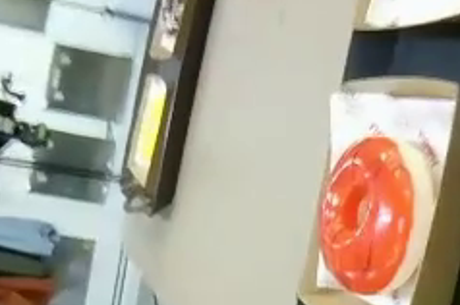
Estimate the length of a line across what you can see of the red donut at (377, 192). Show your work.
True size ~ 8.6 cm
Edge pixels: (353, 292), (395, 141)
Size in pixels = sqrt((395 - 353)**2 + (292 - 141)**2) = 157 px
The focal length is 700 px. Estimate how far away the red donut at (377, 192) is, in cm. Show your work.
Depth = focal length * true size / size in pixels = 700 * 8.6 / 157 = 38.3 cm
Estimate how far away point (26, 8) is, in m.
3.95
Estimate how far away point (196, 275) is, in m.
0.79
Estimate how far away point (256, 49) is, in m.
0.71
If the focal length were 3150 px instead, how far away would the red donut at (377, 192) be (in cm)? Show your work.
Depth = focal length * true size / size in pixels = 3150 * 8.6 / 157 = 172.5 cm
